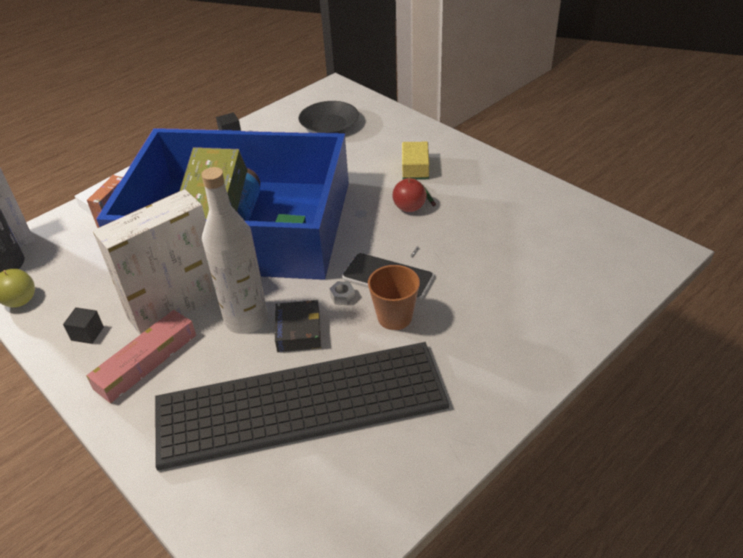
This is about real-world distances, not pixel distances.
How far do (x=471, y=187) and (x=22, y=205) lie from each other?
6.264 ft

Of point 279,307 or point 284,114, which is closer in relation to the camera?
point 279,307

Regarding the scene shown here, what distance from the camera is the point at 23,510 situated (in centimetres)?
174.7

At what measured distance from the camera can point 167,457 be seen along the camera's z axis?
3.365 feet

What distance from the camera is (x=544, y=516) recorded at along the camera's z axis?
1.675 metres

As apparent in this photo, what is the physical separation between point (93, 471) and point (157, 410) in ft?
2.859

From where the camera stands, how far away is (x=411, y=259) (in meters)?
1.333

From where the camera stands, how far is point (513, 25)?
2.869 metres

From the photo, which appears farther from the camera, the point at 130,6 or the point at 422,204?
the point at 130,6

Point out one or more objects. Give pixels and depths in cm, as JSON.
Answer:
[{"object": "plate", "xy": [329, 116], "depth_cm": 171.2}]

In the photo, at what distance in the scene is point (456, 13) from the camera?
258.9 centimetres

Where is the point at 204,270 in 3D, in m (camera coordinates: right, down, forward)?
(-0.286, -0.014, 1.229)

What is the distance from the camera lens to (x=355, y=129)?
1671 millimetres

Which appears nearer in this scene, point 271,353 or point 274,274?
point 271,353

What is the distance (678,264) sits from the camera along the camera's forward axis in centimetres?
129.1

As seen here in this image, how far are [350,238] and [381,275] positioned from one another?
20.5 cm

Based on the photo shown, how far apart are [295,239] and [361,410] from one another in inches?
13.27

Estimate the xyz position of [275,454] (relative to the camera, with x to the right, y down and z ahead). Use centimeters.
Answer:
(-13.9, 25.3, 103.8)
